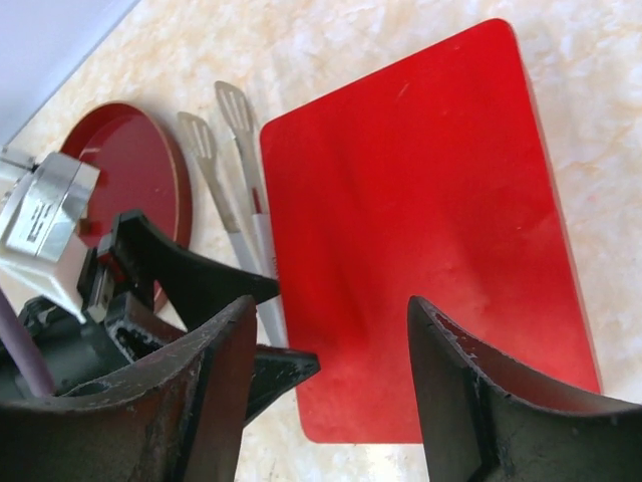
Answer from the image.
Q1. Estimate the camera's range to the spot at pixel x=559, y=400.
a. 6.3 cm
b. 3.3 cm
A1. a

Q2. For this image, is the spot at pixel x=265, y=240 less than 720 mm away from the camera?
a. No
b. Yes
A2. b

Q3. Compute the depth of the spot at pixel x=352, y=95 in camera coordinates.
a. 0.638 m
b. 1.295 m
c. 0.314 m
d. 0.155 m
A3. c

